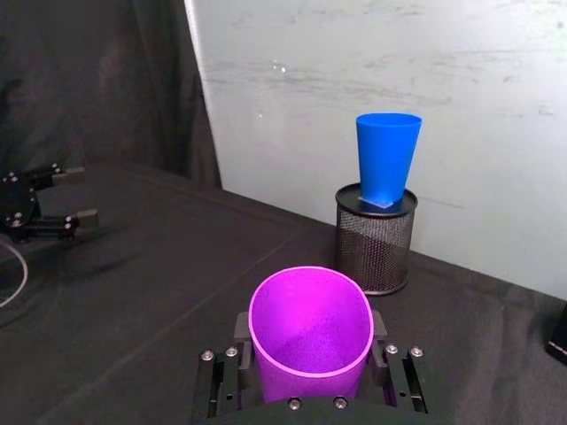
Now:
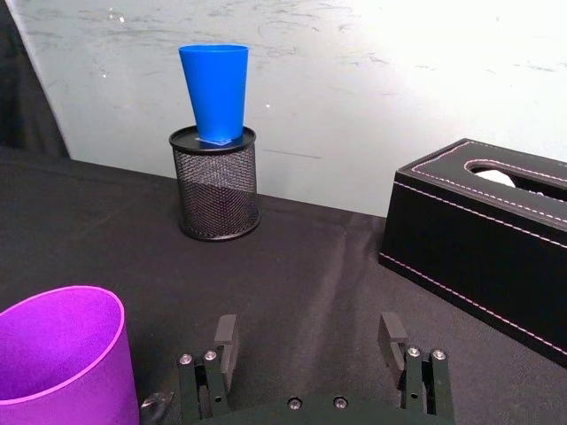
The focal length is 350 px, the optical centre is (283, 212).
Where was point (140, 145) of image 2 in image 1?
[282, 177]
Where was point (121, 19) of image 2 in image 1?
[283, 70]
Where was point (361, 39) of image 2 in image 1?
[529, 91]
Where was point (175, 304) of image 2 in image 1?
hidden
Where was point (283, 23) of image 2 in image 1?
[439, 74]
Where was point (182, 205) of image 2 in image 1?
[337, 257]
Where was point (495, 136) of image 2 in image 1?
out of view
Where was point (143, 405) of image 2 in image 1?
out of view
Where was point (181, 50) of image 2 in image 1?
[358, 119]
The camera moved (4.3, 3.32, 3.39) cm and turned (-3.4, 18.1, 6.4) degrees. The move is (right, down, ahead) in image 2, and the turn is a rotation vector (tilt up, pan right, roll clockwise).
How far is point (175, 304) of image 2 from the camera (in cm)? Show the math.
Same point in image 1: hidden, so can't triangulate
Depth: about 28.0 cm
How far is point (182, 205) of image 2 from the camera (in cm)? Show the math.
Same point in image 1: (337, 257)
Lens distortion: small
Corrected for the turn = (337, 257) rotated by (3.4, -18.1, -6.4) degrees = (229, 236)
Shift in x = 229 - 182 = 47 px
Pixels from centre = 229 - 283 = -54 px
Depth = (focal length * move right - pixels from centre * move ahead) / shift = (350 * 4.3 - (-54) * 3.39) / 47 = (1505 - (-183.06)) / 47 = 1688.06 / 47 = 35.9 cm
